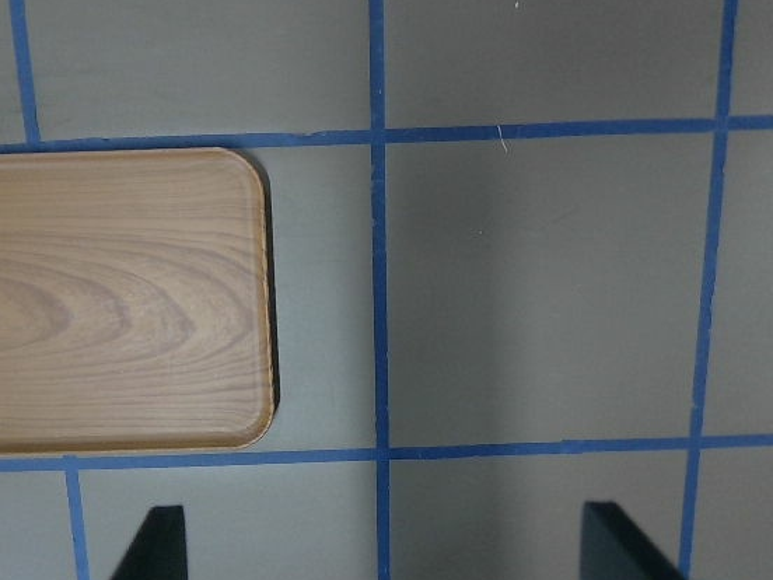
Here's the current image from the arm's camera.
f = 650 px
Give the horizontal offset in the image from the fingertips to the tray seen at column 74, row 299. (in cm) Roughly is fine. left: 20 cm
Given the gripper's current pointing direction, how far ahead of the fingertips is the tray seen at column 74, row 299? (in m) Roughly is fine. roughly 0.32 m
